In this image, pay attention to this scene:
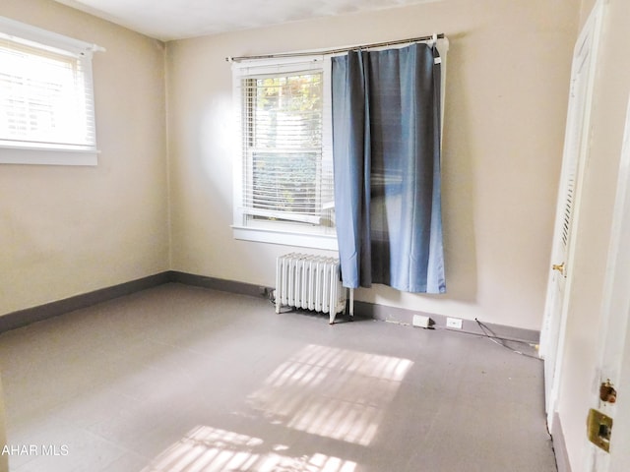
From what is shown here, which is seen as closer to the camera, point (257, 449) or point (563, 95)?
point (257, 449)

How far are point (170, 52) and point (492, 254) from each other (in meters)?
3.80

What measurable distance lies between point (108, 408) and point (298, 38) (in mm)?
3262

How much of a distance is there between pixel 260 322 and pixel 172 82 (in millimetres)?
2771

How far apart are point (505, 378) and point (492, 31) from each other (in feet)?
8.13

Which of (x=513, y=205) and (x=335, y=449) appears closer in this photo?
(x=335, y=449)

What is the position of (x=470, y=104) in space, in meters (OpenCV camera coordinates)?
(1.20, -1.02, 3.14)

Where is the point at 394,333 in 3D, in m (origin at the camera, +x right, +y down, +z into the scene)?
(0.66, 0.81, 3.37)

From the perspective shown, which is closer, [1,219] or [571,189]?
[571,189]

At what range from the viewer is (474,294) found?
3311mm

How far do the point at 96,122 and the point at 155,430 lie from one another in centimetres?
290

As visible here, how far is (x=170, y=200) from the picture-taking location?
4602 mm

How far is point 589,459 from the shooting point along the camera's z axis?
62cm

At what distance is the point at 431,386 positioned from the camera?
8.33 ft

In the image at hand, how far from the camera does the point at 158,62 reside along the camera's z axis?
14.2 ft

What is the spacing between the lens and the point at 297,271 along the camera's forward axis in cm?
365

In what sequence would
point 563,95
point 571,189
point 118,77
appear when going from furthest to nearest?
point 118,77, point 563,95, point 571,189

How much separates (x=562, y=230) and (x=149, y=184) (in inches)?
151

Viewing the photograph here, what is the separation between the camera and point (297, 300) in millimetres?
3703

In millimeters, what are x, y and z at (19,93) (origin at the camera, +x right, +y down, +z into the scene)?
(-2263, -1088, 3105)

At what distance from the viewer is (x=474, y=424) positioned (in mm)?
2164

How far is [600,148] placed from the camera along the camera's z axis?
151 cm

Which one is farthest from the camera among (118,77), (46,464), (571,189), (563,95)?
(118,77)
